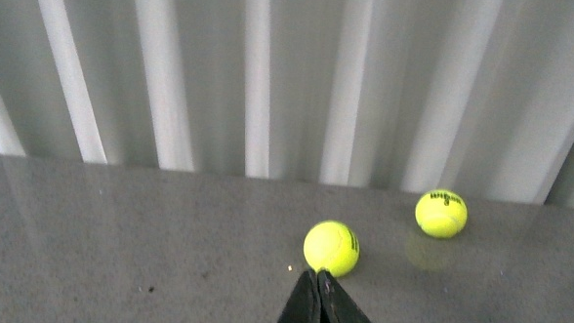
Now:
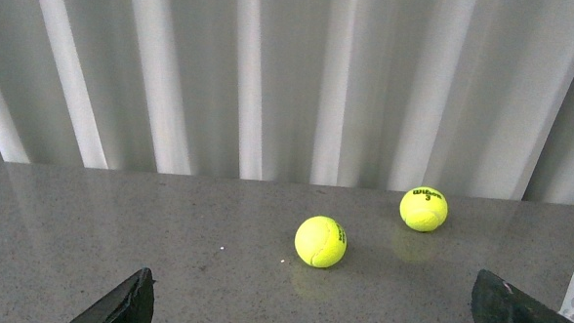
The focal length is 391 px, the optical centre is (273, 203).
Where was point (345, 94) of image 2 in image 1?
[359, 88]
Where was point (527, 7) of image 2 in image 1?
out of view
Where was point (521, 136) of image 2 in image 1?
[548, 136]
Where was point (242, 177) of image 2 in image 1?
[248, 173]
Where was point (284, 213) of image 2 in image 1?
[292, 214]
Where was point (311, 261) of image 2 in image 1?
[321, 269]
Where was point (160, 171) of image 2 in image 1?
[162, 166]
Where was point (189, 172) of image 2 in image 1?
[192, 168]
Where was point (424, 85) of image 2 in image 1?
[444, 80]
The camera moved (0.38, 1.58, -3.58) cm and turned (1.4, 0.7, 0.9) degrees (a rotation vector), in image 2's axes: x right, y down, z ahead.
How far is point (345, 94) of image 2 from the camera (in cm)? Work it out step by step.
Same point in image 1: (359, 88)
Lens distortion: small
Without the rotation = (359, 88) rotated by (-1.4, -0.7, -0.9) degrees = (352, 97)
Shift in x = 352 − 345 = 7 px, too small to triangulate
Depth ≈ 62.0 cm
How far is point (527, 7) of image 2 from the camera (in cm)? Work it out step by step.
Same point in image 1: out of view, so can't triangulate
Depth ≈ 54.9 cm
